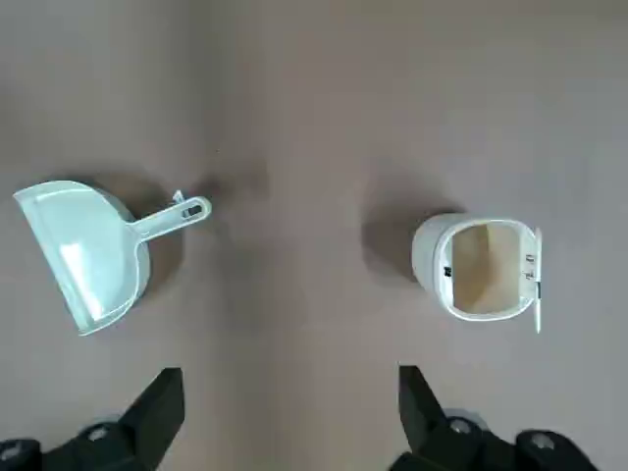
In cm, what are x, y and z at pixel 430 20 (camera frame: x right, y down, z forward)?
(16.6, -31.4, 54.5)

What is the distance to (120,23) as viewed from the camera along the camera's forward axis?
53.6cm

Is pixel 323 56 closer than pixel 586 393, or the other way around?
pixel 323 56

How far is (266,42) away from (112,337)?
508mm

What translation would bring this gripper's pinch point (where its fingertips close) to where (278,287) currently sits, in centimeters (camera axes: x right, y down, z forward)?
(-4.9, 2.5, 43.8)

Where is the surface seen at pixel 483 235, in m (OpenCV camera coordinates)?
(0.257, -0.003, 0.581)

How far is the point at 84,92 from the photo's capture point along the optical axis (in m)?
0.548

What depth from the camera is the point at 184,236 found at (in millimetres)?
580

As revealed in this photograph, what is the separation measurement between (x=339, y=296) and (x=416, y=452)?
1.684 ft

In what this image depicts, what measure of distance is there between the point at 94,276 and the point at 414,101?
55.4cm

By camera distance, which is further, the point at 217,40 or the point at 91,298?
the point at 91,298

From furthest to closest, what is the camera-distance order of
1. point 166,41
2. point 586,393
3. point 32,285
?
point 586,393
point 32,285
point 166,41

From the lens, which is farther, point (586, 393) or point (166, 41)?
point (586, 393)

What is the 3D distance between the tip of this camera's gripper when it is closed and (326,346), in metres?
0.469

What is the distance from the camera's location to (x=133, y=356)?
1.977 feet

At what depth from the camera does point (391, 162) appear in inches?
22.51

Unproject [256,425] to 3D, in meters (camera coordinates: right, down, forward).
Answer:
(-0.097, 0.310, 0.623)

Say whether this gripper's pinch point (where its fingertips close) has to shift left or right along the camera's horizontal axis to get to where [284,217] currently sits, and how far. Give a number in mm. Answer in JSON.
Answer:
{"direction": "left", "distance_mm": 39}

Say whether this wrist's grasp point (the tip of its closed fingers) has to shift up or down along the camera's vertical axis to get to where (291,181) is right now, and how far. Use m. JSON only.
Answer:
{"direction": "up", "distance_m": 0.139}

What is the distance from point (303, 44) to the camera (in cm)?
54.6

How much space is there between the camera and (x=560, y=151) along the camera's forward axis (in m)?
0.576

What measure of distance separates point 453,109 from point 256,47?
11.93 inches

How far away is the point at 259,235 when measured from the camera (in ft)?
1.910

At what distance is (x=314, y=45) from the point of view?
0.546m

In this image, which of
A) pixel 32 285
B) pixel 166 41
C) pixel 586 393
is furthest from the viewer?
pixel 586 393

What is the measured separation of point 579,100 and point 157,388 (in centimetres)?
68.1

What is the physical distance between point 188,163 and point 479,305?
46.4 cm
